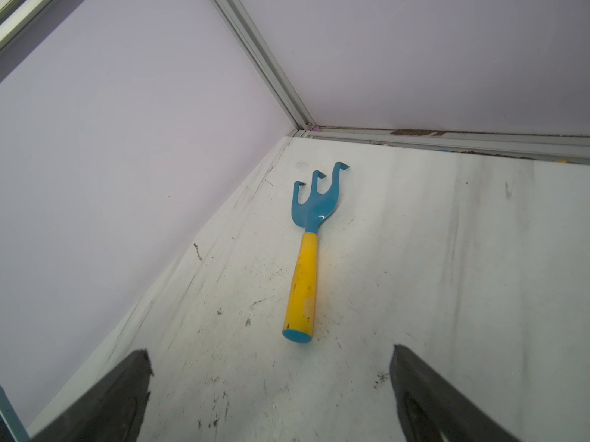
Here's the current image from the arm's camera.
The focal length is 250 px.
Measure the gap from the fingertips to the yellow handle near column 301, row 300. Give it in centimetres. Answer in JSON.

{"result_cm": 13.2}

